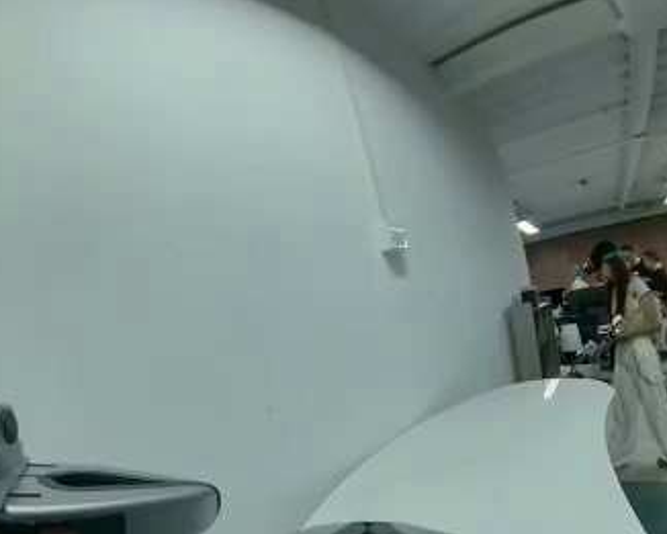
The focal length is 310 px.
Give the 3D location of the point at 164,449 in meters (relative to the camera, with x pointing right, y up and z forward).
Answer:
(-0.284, -0.271, 0.416)

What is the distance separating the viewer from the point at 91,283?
43.8 centimetres

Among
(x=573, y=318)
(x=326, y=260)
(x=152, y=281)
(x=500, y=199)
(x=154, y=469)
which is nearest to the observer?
(x=154, y=469)

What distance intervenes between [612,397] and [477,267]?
3.041 ft

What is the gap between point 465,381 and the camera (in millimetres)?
1113

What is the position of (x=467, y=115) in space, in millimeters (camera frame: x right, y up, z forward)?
(885, 1102, 2090)

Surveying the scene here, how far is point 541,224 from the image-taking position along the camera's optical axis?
5145 millimetres

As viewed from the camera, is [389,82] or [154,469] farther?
[389,82]

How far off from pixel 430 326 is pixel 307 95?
825 mm

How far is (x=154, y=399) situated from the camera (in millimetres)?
439

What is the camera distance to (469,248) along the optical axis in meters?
1.447

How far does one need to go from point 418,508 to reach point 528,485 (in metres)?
0.210

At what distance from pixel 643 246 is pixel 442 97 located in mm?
5216

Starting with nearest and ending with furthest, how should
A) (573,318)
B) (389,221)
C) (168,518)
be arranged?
1. (168,518)
2. (389,221)
3. (573,318)

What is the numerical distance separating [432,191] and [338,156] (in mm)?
545

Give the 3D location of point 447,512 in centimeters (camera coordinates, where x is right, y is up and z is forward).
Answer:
(18.7, -39.9, 38.4)

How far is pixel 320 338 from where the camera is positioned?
0.701 m

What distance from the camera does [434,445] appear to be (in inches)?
26.14

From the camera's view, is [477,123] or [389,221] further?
[477,123]

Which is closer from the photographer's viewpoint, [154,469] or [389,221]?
[154,469]

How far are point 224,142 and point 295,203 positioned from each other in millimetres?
210

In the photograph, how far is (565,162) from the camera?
320.2cm

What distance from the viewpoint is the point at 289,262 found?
71.0 cm
